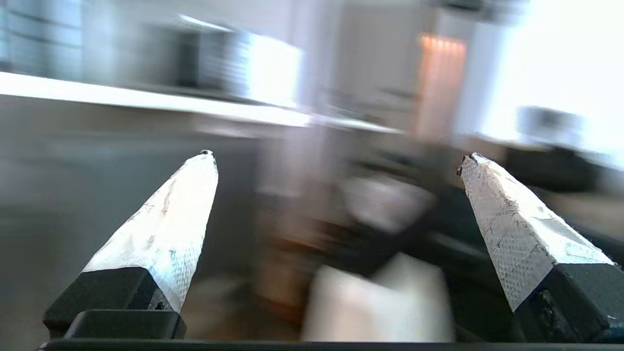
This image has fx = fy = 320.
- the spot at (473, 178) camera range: 122 mm
